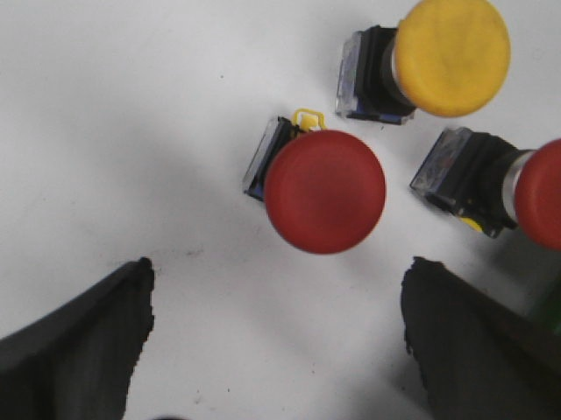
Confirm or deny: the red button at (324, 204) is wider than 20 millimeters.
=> Yes
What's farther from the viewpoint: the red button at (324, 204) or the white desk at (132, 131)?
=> The white desk
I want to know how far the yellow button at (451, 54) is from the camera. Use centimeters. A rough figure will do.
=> 13 centimeters
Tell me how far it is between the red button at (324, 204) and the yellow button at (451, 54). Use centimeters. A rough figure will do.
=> 6 centimeters
